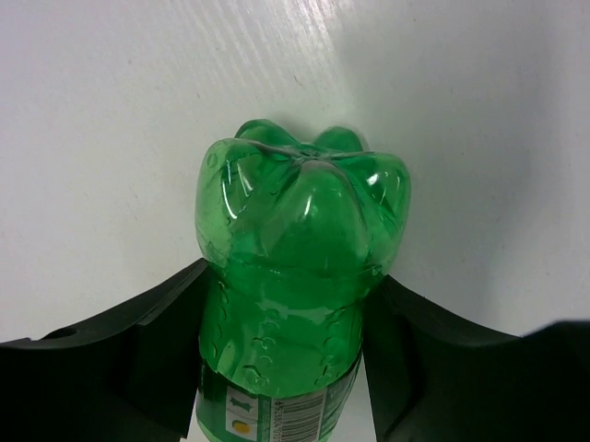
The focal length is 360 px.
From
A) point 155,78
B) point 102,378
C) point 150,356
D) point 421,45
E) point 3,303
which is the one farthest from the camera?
point 3,303

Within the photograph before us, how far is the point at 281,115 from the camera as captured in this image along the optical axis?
0.128 metres

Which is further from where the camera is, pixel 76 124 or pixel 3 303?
pixel 3 303

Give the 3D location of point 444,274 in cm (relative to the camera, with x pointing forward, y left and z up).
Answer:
(14.3, -5.8, -2.1)

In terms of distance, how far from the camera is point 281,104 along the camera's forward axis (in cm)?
12.7

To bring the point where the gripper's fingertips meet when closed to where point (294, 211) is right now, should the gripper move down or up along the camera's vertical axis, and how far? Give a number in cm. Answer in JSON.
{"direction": "up", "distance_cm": 2.1}

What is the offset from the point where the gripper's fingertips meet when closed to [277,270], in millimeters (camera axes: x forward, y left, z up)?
(-51, -1, 5)

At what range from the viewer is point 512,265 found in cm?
13.6

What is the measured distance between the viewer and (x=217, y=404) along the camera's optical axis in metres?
0.116

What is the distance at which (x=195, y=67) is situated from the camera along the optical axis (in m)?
0.127

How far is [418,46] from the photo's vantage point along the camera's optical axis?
111mm

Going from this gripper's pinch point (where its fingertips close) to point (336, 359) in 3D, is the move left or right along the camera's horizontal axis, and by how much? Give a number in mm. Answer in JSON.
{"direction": "right", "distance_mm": 18}

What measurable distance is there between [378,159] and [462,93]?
0.038m

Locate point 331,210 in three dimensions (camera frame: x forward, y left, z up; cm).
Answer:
(9.4, -0.9, 0.3)

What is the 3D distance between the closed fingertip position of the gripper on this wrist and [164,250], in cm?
5.7

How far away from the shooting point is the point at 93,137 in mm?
146

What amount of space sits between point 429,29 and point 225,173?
0.247 feet

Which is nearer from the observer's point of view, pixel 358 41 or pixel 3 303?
pixel 358 41

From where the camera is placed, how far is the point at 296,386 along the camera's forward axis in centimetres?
11.0

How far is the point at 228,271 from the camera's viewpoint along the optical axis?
0.339 feet

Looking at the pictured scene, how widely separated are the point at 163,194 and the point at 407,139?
10.0cm

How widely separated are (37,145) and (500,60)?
0.180 metres

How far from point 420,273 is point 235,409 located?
8.5 centimetres

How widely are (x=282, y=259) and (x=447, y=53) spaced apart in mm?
81

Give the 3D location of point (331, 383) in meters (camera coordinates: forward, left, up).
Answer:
(0.114, -0.010, -0.051)

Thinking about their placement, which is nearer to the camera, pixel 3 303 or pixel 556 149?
pixel 556 149

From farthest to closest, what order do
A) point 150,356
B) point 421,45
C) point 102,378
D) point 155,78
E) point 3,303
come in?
point 3,303 → point 155,78 → point 421,45 → point 150,356 → point 102,378
